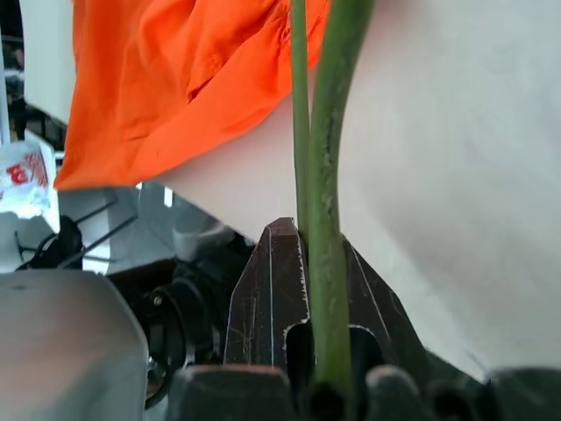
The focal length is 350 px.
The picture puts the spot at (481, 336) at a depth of 5.0 inches.
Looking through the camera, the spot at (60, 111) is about 17.5 inches away.
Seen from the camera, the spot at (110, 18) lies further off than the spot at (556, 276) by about 6.8 inches.
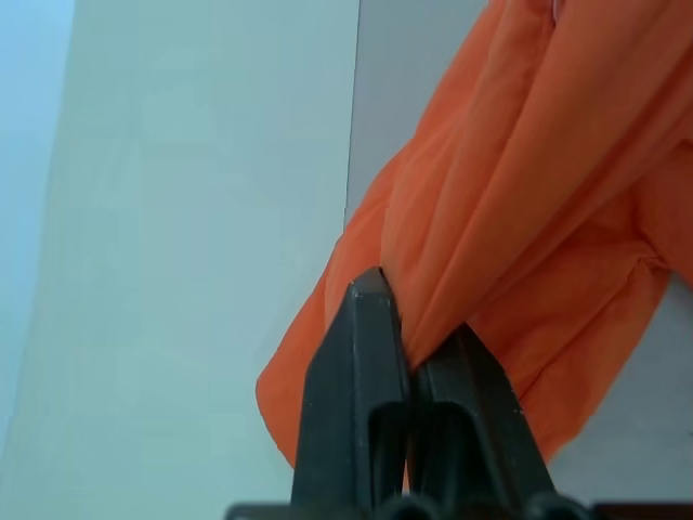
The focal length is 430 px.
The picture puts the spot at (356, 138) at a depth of 10.9 inches.
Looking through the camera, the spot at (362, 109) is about 10.9 inches away.
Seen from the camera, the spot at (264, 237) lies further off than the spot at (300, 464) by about 9.7 inches.
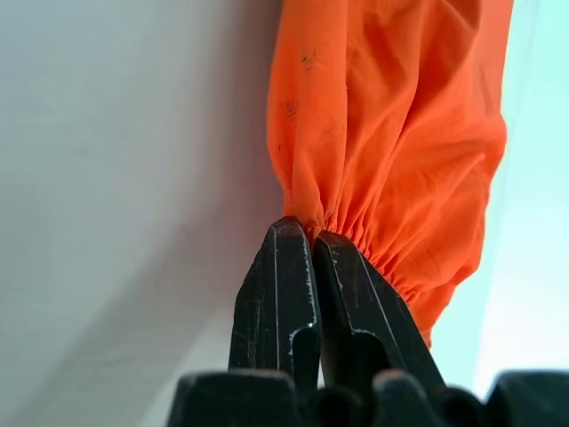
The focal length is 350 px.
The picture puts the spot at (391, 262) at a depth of 5.4 inches.
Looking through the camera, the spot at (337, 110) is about 3.6 inches away.
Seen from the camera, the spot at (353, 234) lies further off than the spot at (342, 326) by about 2.1 inches.
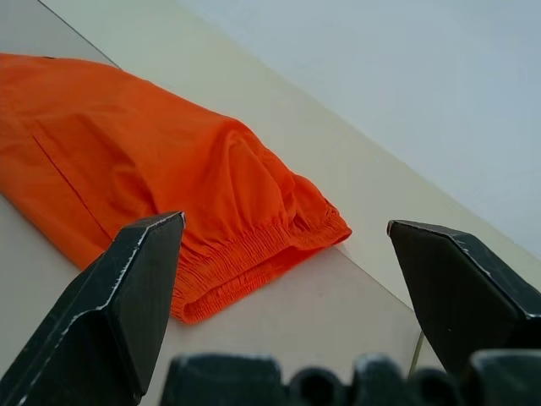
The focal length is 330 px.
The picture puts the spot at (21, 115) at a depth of 11.2 inches.
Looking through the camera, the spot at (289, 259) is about 11.9 inches away.
